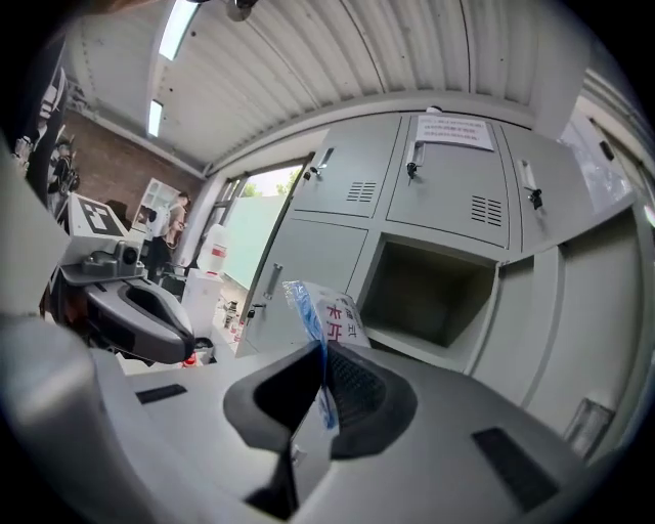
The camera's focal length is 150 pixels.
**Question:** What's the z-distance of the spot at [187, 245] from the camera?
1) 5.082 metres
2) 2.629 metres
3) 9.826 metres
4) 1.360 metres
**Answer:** 2

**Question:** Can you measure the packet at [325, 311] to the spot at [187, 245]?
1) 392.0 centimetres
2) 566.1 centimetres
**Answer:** 1

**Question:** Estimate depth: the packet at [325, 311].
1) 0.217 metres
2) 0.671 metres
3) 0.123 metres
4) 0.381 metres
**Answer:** 3

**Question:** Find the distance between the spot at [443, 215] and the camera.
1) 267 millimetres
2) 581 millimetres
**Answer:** 1

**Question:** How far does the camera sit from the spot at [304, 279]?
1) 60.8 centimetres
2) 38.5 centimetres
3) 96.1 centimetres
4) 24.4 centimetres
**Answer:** 2

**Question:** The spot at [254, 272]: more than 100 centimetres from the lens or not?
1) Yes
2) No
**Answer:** 1

